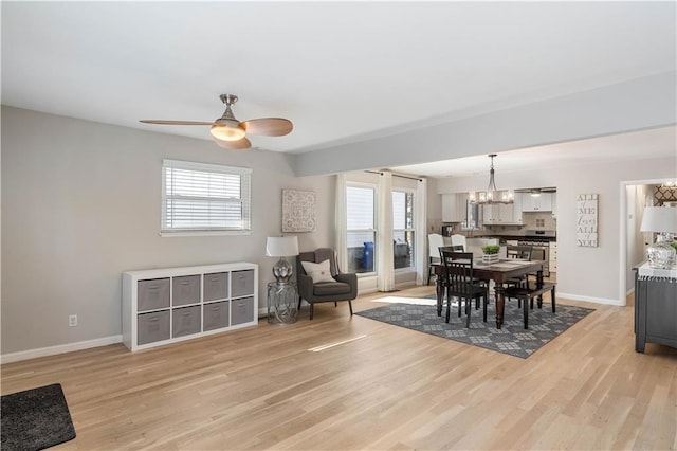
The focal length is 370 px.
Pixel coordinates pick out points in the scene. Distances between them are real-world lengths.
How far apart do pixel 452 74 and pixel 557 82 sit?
852mm

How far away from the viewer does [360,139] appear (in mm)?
4742

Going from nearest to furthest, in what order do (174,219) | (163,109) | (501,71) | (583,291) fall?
(501,71)
(163,109)
(174,219)
(583,291)

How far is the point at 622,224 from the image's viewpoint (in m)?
5.96

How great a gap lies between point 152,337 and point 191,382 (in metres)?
1.20

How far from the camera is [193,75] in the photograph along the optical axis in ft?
8.96

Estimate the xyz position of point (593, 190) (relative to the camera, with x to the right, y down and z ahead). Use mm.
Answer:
(4397, -610, 6289)

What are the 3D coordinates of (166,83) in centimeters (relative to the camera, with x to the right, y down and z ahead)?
(-136, -112, 288)

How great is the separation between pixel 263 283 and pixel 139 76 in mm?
3385

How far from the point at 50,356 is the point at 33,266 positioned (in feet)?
3.09

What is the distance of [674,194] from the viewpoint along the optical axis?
25.9 ft

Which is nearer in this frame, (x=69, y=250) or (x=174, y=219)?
(x=69, y=250)

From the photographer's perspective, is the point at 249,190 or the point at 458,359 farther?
the point at 249,190

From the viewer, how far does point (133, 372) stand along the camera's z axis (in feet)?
11.1

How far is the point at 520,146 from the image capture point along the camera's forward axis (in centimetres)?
337

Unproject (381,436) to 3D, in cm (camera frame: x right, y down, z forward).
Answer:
(28, 136, 236)

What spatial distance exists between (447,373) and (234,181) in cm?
366

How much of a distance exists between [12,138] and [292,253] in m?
3.20

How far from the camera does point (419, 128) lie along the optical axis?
416cm

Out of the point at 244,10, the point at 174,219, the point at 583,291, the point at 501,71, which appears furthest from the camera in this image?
the point at 583,291

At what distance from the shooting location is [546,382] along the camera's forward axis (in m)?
3.16

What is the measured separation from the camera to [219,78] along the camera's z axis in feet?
9.15

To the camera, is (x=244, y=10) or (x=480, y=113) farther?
(x=480, y=113)
